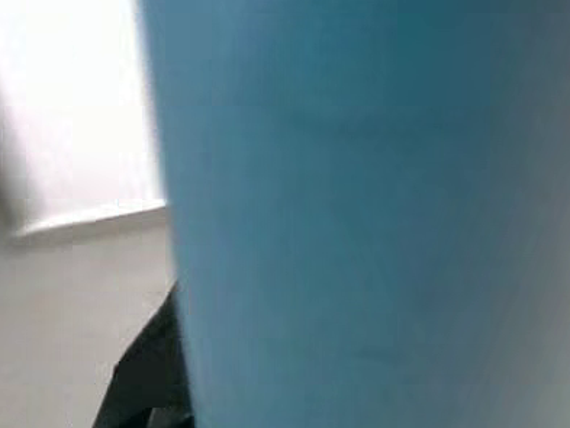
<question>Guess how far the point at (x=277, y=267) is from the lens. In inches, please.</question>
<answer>Its depth is about 2.1 inches.</answer>
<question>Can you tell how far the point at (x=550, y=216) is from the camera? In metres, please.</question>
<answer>Close to 0.048 metres.</answer>
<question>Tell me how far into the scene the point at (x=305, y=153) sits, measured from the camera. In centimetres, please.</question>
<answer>4.9 centimetres, roughly.</answer>
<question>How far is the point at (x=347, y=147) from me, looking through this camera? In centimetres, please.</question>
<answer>The point at (x=347, y=147) sits about 4.7 centimetres away.</answer>
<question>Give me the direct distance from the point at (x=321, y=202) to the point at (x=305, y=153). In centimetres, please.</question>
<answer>It's about 0.4 centimetres.</answer>
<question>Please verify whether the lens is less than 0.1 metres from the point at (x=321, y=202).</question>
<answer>yes</answer>
